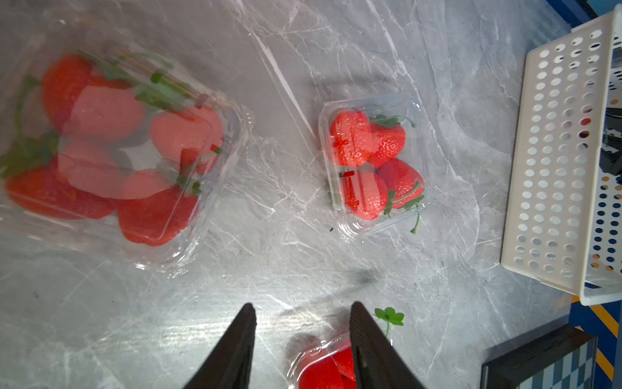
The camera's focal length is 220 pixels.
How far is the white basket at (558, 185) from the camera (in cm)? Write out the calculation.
True size: about 30.8 cm
Edges: (561, 38), (561, 289)
Apparent size = 289 - 38 = 251 px
Depth = focal length * true size / apparent size = 220 * 30.8 / 251 = 27.0 cm
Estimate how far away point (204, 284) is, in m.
0.162
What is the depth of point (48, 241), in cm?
12.6
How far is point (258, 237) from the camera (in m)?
0.177
